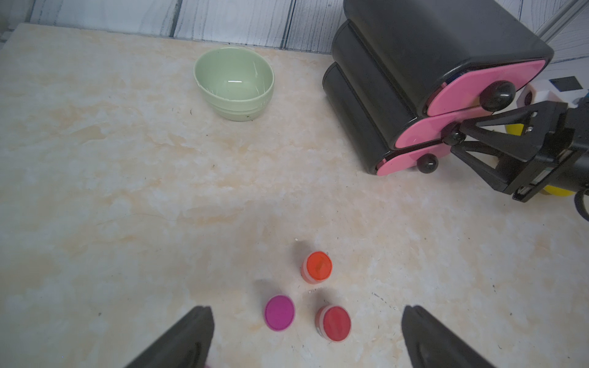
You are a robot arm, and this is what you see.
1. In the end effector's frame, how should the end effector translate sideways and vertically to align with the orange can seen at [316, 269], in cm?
right: 2 cm; down: 9 cm
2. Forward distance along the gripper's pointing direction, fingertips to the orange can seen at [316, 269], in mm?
roughly 108 mm
